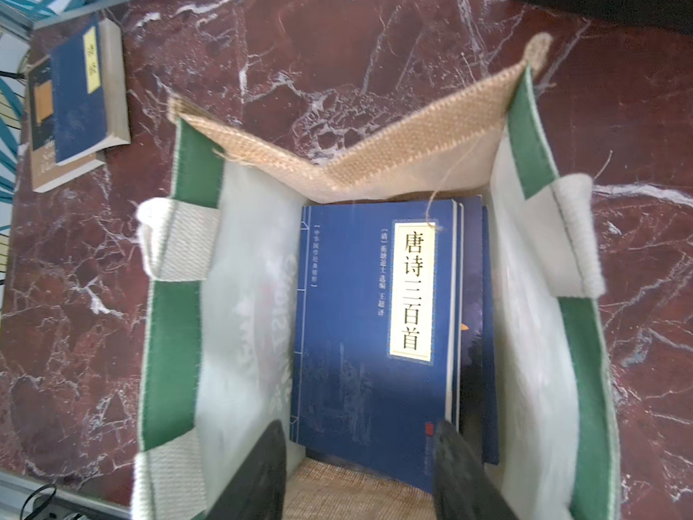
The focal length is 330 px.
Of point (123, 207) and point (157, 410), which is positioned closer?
point (157, 410)

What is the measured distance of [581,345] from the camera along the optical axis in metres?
0.127

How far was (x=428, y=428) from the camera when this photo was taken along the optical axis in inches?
8.93

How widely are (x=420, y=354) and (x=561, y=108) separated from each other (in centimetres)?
27.6

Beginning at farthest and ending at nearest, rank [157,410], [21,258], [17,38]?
[17,38] → [21,258] → [157,410]

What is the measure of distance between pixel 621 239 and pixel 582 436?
0.249 metres

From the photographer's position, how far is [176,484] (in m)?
0.175

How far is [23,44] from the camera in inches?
25.84

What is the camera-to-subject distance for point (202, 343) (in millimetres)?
189

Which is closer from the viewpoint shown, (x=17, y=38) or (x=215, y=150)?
(x=215, y=150)

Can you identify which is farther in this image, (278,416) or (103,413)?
(103,413)

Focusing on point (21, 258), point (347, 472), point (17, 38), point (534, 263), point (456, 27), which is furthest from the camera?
point (17, 38)

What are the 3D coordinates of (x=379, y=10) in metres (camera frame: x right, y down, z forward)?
(0.040, -0.281, 0.390)

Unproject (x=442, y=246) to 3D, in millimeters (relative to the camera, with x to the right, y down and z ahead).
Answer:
(67, -9, 230)

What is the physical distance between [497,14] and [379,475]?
1.422 feet

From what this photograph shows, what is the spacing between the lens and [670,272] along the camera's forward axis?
288 mm

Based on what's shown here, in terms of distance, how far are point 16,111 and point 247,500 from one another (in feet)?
2.970

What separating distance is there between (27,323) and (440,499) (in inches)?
28.49

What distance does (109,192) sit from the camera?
521 mm

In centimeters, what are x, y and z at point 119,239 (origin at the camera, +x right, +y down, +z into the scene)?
(-33.8, -3.0, 50.7)

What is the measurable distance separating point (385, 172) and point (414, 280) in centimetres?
7.9

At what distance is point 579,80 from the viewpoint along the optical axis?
31.7 cm

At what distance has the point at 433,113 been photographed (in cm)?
13.9
